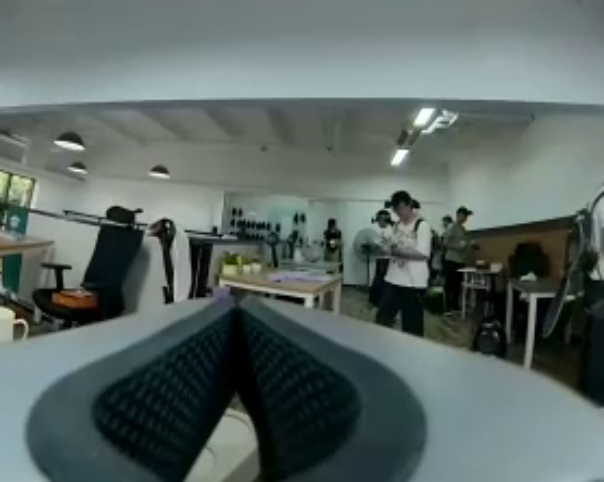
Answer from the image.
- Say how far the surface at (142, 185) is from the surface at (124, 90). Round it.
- about 314 centimetres
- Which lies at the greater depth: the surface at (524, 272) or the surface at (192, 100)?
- the surface at (524, 272)
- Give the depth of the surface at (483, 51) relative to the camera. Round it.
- about 215 centimetres
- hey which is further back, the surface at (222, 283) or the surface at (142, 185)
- the surface at (142, 185)
